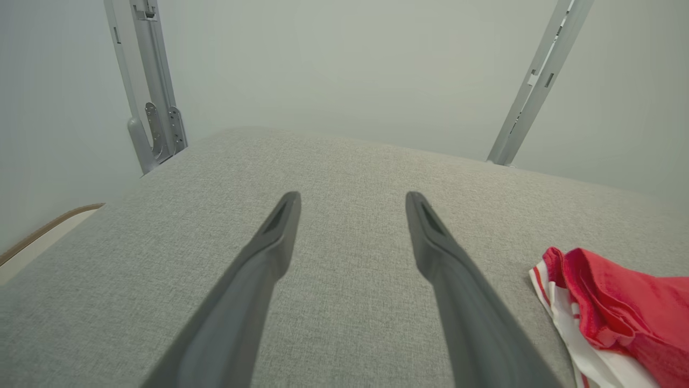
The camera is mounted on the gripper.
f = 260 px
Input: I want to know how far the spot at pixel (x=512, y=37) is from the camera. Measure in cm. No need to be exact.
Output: about 60cm
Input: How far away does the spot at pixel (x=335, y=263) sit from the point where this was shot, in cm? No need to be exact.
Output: about 23cm
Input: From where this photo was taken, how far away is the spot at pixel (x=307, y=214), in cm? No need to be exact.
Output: about 28cm
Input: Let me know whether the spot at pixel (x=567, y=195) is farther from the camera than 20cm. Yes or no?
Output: yes
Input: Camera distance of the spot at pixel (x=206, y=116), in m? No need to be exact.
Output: about 0.81m
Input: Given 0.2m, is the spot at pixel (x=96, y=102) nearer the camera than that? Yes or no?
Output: no
